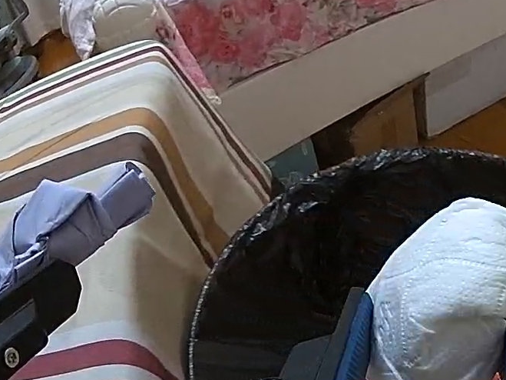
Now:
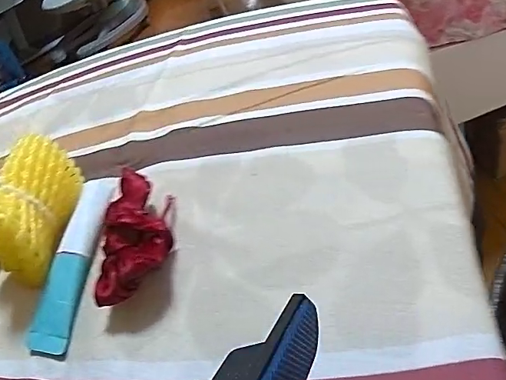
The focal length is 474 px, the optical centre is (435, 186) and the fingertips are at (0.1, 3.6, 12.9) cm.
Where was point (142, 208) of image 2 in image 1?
out of view
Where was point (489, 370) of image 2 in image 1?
[114, 349]
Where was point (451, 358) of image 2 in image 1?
[90, 340]
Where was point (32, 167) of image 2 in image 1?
out of view
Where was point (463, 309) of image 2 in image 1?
[107, 303]
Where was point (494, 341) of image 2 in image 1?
[126, 326]
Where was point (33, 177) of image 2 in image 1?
out of view
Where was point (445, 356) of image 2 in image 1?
[87, 338]
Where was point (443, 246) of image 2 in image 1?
[108, 255]
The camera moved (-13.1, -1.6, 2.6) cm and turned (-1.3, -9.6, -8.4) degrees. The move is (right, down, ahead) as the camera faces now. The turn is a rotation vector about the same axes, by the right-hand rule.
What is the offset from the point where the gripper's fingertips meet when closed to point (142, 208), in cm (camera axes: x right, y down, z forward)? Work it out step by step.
In image 1: out of view, so can't triangulate
Depth ≈ 17.9 cm
Right of the camera ≈ -12.8 cm
Down from the camera ≈ 1.0 cm
From the fingertips = (right, down, depth) - fingertips = (-12.8, 1.0, 17.9) - (0.1, 3.6, 12.9) = (-12.9, -2.6, 5.0) cm
Would the fingertips close on that exact spot? no
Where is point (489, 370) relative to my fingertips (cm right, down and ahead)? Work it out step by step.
In image 1: (114, 349)
Lens distortion: too large to triangulate
Depth ≈ 14.9 cm
Right of the camera ≈ 1.8 cm
Down from the camera ≈ 6.1 cm
From the fingertips = (right, down, depth) - fingertips = (1.8, 6.1, 14.9) - (0.1, 3.6, 12.9) = (1.7, 2.5, 2.0) cm
Would the fingertips close on that exact spot? no
